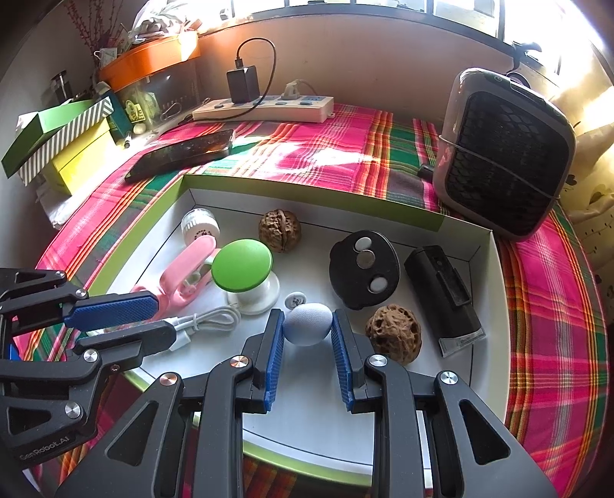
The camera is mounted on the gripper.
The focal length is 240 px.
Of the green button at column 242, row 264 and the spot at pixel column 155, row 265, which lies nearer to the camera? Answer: It's the green button at column 242, row 264.
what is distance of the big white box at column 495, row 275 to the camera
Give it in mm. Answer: 105 mm.
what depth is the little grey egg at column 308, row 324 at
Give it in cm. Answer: 10.7 cm, roughly.
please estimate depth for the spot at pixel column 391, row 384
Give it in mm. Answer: I'd say 65 mm.
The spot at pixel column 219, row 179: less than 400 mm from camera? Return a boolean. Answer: true
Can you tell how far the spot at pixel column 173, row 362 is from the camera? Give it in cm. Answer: Approximately 11.4 cm.
